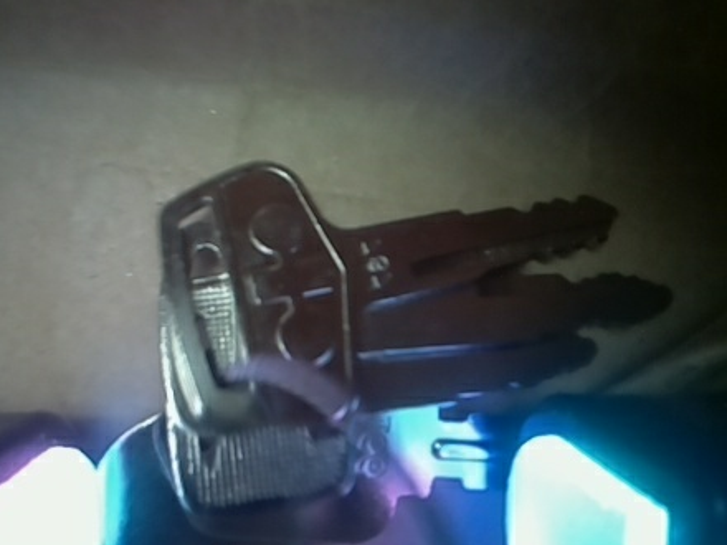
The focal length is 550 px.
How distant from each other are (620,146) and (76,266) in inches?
2.74

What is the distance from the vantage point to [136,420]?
6.2cm

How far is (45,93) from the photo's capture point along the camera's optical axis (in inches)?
2.42

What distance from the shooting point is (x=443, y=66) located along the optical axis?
0.225ft

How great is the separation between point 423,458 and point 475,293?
2.1cm

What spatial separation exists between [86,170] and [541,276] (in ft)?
0.192

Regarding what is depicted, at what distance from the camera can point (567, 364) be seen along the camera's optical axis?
0.072 meters

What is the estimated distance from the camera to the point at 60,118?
6.2 cm

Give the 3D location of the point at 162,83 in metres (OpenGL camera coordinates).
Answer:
(-0.024, 0.023, -0.064)

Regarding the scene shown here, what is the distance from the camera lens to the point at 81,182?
0.204ft

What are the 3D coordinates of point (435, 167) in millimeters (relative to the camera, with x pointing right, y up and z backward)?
(9, 13, -70)

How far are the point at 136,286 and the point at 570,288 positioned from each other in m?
0.054

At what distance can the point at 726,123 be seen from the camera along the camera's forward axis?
0.073 metres

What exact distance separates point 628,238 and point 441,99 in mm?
30

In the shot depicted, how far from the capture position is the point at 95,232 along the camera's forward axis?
0.062 metres

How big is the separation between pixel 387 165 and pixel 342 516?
0.043 metres

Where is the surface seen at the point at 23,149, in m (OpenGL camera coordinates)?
(-0.041, 0.015, -0.061)

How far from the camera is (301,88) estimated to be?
0.066 meters
